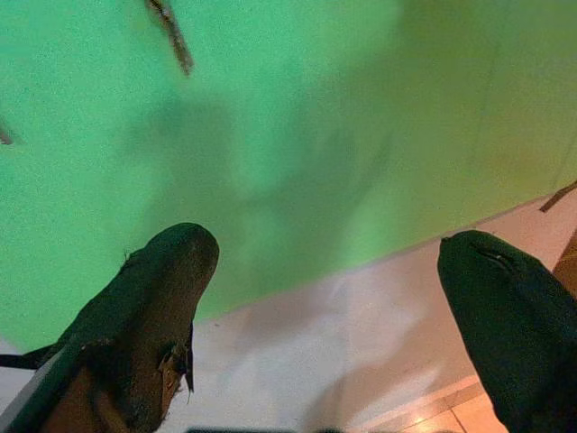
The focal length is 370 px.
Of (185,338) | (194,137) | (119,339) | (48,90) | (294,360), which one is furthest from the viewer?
(294,360)

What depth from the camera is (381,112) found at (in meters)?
0.26

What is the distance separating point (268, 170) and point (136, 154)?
8.8 cm

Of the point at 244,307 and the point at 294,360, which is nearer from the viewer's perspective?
the point at 244,307

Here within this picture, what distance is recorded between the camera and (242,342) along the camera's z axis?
40.2 cm

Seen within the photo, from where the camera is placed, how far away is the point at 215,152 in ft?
0.79

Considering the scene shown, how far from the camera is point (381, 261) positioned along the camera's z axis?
1.257 ft

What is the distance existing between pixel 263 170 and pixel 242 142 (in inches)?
1.11

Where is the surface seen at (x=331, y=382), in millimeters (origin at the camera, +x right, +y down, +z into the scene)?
(61, 259, 567)

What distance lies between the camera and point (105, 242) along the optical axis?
0.26m

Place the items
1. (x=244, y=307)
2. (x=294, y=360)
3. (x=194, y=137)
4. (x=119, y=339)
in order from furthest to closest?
(x=294, y=360)
(x=244, y=307)
(x=194, y=137)
(x=119, y=339)

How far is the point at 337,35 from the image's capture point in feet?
0.72

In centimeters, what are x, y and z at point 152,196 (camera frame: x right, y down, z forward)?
(-9.4, -1.3, 24.7)

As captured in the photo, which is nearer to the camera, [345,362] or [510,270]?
[510,270]

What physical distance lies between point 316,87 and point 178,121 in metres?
0.09

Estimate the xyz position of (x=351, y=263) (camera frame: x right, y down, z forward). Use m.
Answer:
(0.059, 0.048, 0.368)

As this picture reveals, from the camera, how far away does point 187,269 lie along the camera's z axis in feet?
0.28

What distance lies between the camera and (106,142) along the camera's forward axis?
0.21 meters

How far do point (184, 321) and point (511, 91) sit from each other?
12.31 inches

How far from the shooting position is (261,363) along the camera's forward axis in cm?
45.0

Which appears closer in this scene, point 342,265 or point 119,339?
point 119,339

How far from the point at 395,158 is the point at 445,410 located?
68.1 cm

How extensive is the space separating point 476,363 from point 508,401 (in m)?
0.01
